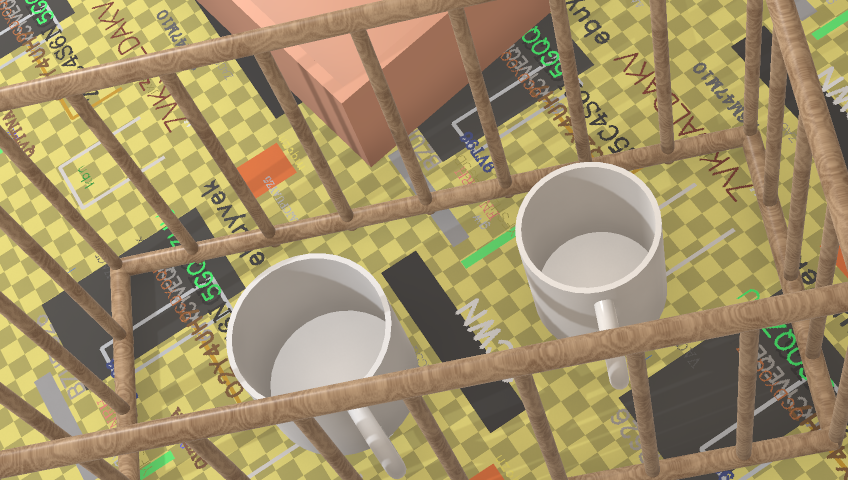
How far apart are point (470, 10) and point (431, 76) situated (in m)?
0.05

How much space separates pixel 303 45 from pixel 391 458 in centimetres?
30.2

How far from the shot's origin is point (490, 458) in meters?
0.77

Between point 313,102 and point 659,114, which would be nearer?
point 659,114

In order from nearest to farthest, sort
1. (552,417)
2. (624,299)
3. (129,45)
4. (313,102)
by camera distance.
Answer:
(624,299) < (552,417) < (313,102) < (129,45)

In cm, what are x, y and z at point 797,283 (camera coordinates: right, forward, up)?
(19.9, 76.3, -2.3)

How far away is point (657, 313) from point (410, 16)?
22.6 cm

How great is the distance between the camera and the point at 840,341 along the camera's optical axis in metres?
0.76

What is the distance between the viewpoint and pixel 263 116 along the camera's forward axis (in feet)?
2.91

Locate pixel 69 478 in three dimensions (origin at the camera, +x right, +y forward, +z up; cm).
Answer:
(-20.0, 80.7, -13.4)

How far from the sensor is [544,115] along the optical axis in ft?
2.79

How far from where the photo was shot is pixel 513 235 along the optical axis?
2.694 ft

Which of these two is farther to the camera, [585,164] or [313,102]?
[313,102]

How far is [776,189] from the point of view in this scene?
769mm

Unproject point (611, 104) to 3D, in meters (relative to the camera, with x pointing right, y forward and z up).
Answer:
(0.111, 0.846, 0.080)

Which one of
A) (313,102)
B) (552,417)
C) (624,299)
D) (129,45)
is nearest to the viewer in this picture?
(624,299)

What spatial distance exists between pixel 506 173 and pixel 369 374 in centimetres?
15.6

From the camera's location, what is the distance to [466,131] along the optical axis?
0.86 metres

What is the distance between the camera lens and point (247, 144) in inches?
34.68

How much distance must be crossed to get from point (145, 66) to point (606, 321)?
0.836ft

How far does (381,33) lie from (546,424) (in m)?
0.34

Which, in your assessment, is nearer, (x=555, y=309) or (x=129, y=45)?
(x=555, y=309)

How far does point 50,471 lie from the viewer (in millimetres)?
811
